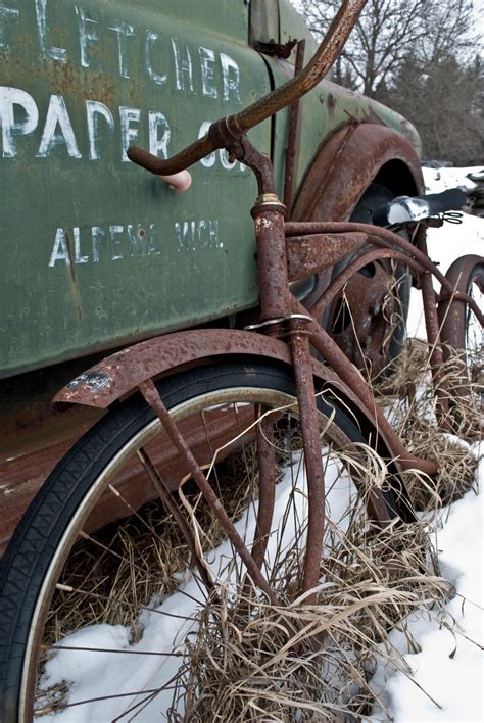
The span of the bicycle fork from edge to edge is 9 cm.
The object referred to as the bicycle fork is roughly 67 cm long.
